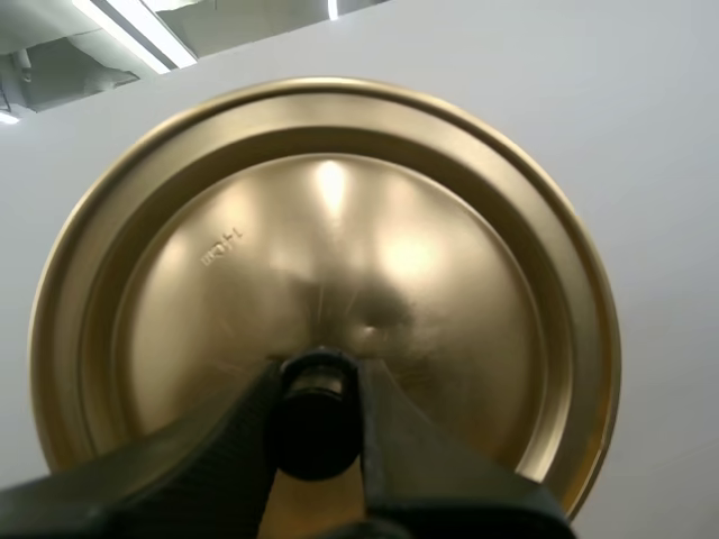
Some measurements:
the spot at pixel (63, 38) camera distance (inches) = 91.4
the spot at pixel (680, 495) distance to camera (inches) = 15.7
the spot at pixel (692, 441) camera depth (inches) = 15.5
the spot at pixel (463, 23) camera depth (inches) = 12.6
